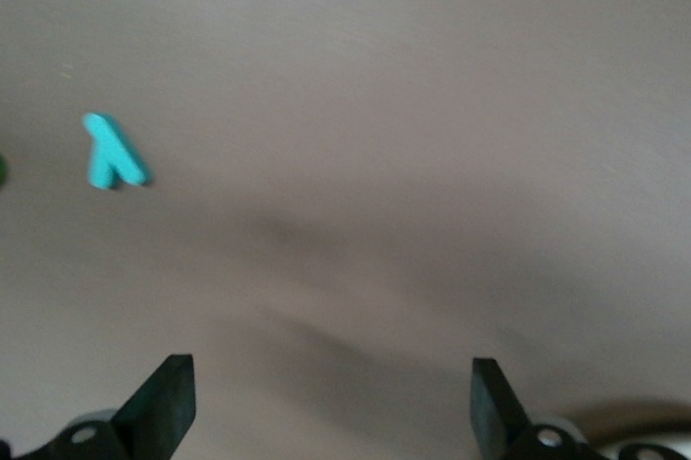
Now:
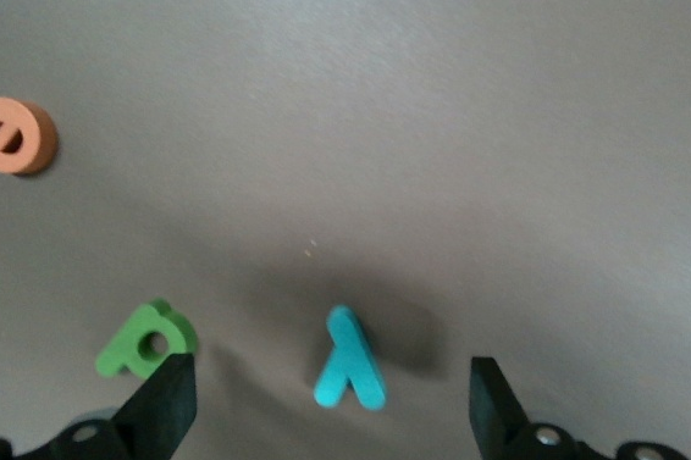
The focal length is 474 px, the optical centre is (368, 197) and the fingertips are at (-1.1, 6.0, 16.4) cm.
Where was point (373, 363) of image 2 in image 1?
[130, 150]
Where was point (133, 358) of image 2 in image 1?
out of view
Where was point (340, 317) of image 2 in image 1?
[92, 116]
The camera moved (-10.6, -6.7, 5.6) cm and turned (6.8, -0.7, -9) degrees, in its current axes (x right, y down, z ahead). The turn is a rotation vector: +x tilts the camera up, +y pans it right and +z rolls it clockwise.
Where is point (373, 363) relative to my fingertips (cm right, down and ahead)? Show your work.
In image 1: (130, 150)
Lens distortion: small
Corrected for the turn = (130, 150) rotated by (-6.8, 0.7, 9) degrees = (145, 171)
Disparity in x = 145 - 373 = -228 px
Pixels from centre = 145 - 368 = -223 px
Depth = (focal length × move right - pixels from centre × move ahead) / disparity = (474 × (-10.6) - (-223) × 5.6) / (-228) = (-5024.4 - (-1248.8)) / (-228) = -3775.6 / (-228) = 16.6 cm
Right of the camera = (x - centre x) × depth / focal length = (373 - 368) × 16.6 / 474 = 0.2 cm
Down from the camera = (y - centre y) × depth / focal length = (363 - 197) × 16.6 / 474 = 5.8 cm
Offset = (right, down, depth) - fingertips = (0.2, 5.8, 16.6) - (-1.1, 6.0, 16.4) = (1.3, -0.2, 0.2) cm
Between the fingers? yes
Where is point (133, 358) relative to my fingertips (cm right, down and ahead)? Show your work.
In image 1: out of view, so can't triangulate
Estimated depth ≈ 16.2 cm
Right of the camera = (x - centre x) × depth / focal length = (133 - 368) × 16.2 / 474 = -8.0 cm
Down from the camera = (y - centre y) × depth / focal length = (358 - 197) × 16.2 / 474 = 5.5 cm
Offset = (right, down, depth) - fingertips = (-8.0, 5.5, 16.2) - (-1.1, 6.0, 16.4) = (-6.9, -0.5, -0.2) cm
Between the fingers? no
